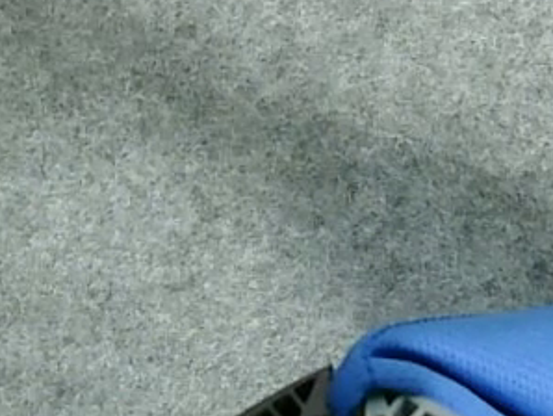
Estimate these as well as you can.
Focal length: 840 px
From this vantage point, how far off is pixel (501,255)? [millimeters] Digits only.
252
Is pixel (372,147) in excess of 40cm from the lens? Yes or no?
No.
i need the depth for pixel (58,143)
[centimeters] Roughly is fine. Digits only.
26
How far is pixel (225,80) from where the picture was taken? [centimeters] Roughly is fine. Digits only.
26
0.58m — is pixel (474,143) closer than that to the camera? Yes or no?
Yes.
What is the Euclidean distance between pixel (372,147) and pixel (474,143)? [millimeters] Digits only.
31
